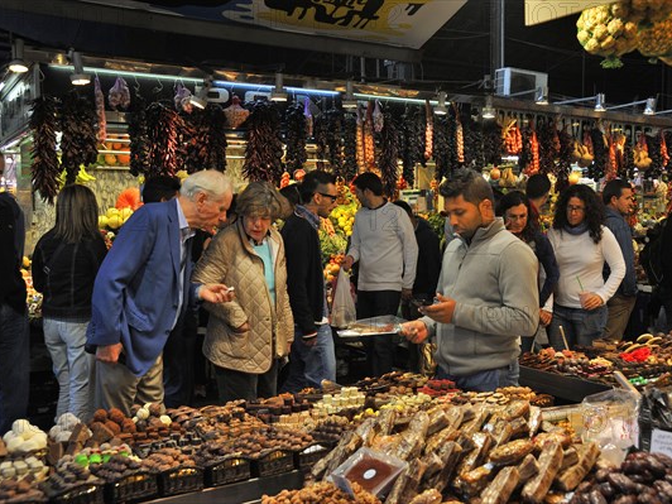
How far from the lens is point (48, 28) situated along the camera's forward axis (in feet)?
34.9

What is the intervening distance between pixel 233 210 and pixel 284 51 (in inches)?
403

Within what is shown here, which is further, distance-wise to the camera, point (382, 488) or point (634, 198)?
point (634, 198)

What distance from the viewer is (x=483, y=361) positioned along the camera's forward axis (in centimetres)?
379

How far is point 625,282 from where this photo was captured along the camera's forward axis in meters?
6.98

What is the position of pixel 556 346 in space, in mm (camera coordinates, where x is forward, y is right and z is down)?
(6218, 1856, 798)

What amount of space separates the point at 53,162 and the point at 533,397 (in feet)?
14.3

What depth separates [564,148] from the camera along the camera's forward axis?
31.2 ft

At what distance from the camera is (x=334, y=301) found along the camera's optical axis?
6705mm

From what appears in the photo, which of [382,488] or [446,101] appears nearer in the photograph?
[382,488]

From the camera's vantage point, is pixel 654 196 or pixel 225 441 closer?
pixel 225 441

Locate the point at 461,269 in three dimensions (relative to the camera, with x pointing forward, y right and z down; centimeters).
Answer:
(381, 65, 9)

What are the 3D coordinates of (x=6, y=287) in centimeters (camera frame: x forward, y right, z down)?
(528, -231, 25)

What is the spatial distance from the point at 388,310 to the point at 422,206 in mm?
4843

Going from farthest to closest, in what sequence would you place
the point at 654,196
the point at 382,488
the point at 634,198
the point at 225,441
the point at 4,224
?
1. the point at 654,196
2. the point at 634,198
3. the point at 4,224
4. the point at 225,441
5. the point at 382,488

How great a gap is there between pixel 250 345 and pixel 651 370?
8.24 ft

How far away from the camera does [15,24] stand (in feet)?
32.7

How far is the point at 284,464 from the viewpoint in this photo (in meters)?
3.01

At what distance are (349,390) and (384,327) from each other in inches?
47.0

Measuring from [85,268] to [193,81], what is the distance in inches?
108

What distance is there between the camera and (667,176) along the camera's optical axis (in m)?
11.2

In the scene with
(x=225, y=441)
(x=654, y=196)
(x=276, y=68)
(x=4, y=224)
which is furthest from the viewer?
(x=654, y=196)

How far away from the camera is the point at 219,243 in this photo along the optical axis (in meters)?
4.74
